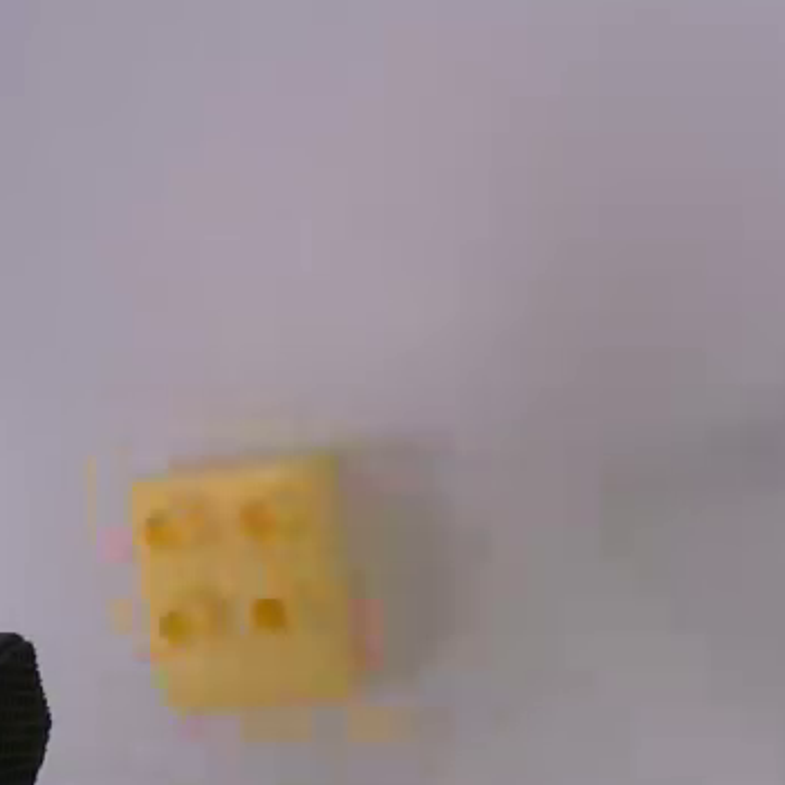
**Question:** Along the approach direction, how far must the gripper still advance to reach the square yellow block seen at (243,584)?
**Answer:** 3.9cm

**Question:** Quick one: is the square yellow block seen at (243,584) leftward of the tool tip?
**Answer:** Yep

